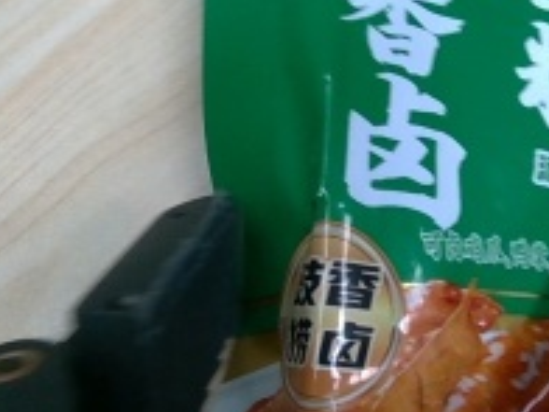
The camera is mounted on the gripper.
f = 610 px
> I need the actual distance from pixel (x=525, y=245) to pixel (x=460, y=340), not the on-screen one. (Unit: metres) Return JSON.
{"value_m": 0.025}
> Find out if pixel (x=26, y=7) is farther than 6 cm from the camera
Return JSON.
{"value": true}
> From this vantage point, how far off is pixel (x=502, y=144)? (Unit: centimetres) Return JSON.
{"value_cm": 10.0}
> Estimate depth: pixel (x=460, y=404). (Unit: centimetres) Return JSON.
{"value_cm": 7.6}
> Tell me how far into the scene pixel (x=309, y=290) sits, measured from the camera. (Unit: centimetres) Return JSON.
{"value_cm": 8.2}
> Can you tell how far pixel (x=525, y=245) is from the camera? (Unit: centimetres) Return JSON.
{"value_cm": 9.5}
